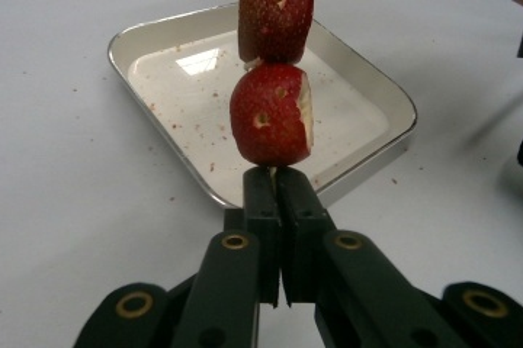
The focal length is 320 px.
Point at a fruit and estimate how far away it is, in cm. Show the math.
Pixel: (270, 116)
Edges: (271, 64), (271, 166)
Size in the image = 166 - 64 = 102 px
Actual size ≈ 3.0 cm
Distance from the camera = focal length · actual size / size in the image = 320 · 3.0 / 102 = 9.4 cm
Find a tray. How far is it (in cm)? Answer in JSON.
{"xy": [175, 61], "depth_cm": 20.6}
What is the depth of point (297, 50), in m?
0.10
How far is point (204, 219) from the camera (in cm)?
14.9
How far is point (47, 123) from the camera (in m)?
0.17
